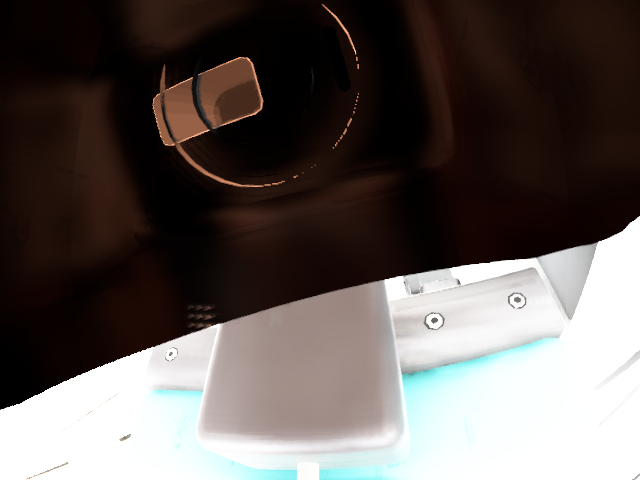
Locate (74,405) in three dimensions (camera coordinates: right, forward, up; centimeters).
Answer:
(-86.9, 77.7, -58.6)

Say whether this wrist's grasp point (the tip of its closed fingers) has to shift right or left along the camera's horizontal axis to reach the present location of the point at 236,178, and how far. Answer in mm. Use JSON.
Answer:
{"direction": "left", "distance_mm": 26}

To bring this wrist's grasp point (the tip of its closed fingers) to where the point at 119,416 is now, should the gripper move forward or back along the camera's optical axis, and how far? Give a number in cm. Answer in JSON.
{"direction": "forward", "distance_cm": 60.0}

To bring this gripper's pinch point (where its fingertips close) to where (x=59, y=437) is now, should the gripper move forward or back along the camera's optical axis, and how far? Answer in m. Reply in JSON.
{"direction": "forward", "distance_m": 1.283}

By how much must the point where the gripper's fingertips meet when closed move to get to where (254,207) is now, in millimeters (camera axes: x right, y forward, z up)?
(-22, -98, -15)

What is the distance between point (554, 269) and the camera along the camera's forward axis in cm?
16.2

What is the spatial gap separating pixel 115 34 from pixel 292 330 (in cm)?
5.9

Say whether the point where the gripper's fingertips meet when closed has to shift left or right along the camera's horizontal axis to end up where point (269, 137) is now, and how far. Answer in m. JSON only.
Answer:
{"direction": "left", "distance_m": 0.019}

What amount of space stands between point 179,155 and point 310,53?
34mm

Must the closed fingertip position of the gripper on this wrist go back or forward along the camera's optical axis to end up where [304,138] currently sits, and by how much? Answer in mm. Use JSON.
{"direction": "back", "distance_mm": 100}

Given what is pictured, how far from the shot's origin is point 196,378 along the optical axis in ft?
0.236

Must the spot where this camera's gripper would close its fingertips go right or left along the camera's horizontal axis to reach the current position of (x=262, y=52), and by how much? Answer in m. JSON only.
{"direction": "left", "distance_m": 0.020}

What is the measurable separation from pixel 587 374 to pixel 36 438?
2094mm

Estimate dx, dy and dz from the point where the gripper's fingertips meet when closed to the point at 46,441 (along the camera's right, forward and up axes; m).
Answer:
(-2.004, 1.197, -1.491)

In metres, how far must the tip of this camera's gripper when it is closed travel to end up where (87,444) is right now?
1.362

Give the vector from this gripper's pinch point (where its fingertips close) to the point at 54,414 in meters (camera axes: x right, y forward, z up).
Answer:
(-0.917, 0.539, -0.618)

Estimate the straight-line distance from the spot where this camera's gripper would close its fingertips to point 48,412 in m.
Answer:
1.100

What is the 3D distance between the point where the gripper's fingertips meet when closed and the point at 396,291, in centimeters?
8.1

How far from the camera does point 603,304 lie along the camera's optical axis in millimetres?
80

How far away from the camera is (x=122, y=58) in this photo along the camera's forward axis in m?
0.048
